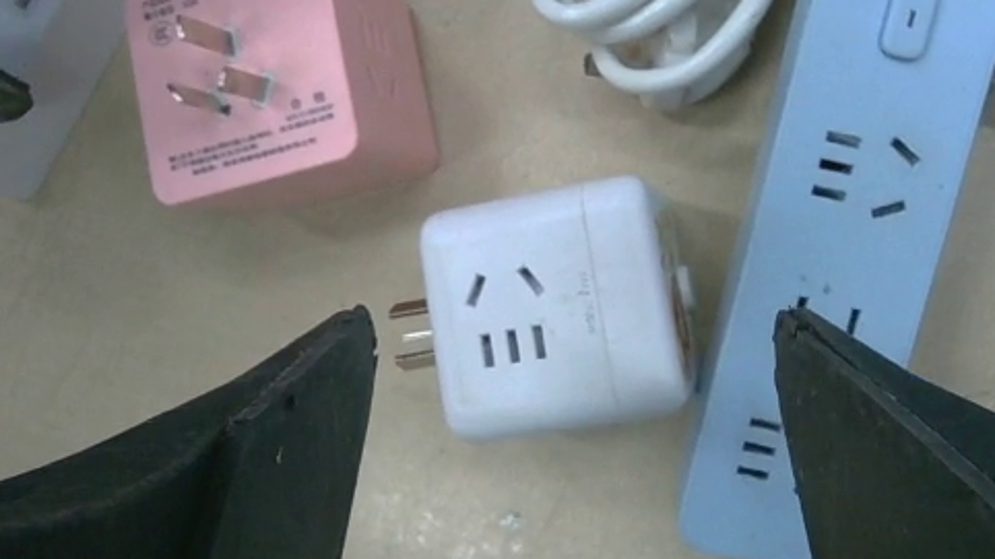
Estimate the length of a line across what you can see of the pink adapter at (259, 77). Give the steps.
Real size ≈ 7.8 cm
Edges: (138, 100), (416, 49)
Size in the image = √((416 - 138)² + (100 - 49)²) = 283 px
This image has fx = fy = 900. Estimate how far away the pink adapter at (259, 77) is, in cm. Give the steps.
Depth = focal length × real size / size in the image = 900 × 7.8 / 283 = 24.8 cm
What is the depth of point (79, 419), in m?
0.296
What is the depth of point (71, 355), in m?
0.299
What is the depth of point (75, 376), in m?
0.298
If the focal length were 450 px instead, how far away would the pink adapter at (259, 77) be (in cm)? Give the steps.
Depth = focal length × real size / size in the image = 450 × 7.8 / 283 = 12.4 cm
